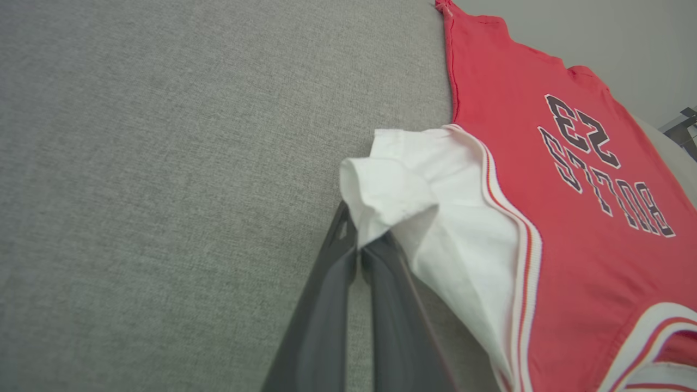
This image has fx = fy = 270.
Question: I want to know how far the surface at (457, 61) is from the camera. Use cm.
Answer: 24.7 centimetres

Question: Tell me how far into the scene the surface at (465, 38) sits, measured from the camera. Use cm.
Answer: 28.3 centimetres

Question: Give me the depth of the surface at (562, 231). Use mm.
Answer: 171 millimetres

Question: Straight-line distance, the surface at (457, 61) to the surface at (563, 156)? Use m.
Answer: 0.126 metres

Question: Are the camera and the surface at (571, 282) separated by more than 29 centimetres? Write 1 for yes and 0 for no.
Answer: 0

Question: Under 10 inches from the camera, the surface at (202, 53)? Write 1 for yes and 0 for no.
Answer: 1

